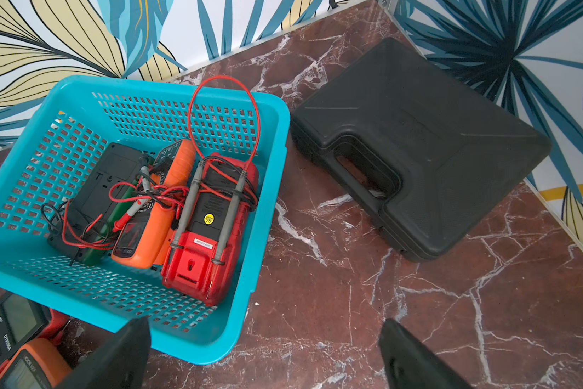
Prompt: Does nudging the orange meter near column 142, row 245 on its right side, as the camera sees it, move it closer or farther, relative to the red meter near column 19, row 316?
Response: Closer

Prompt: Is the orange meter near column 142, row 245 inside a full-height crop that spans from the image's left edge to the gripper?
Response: Yes

